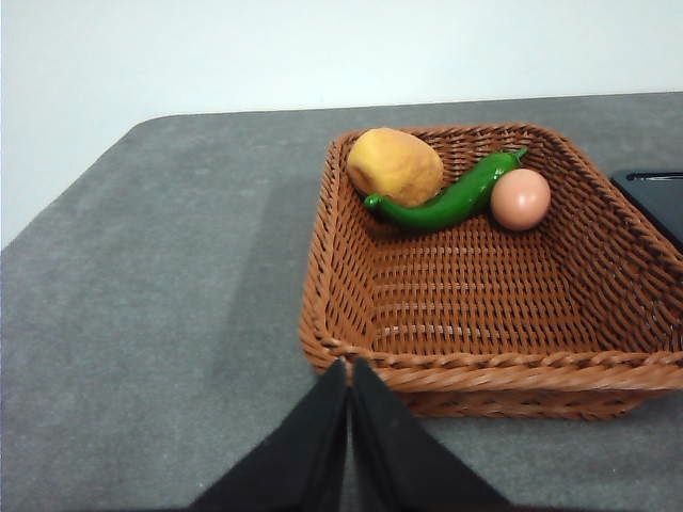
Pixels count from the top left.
Input: Does the small pinkish egg-like ball at pixel (519, 198) fit in 2 centimeters of space side to side? True or false?
Output: false
Input: Is the orange-brown oval fruit at pixel (395, 165) farther from the camera than the wicker basket at pixel (481, 364), or is it the other way around?
Output: the orange-brown oval fruit
Input: Looking at this photo, what's the depth of the green pepper at pixel (448, 198)?
Output: about 37.9 centimeters
Input: What distance separates the small pinkish egg-like ball at pixel (519, 198) from the camera?
Output: about 35.7 centimeters
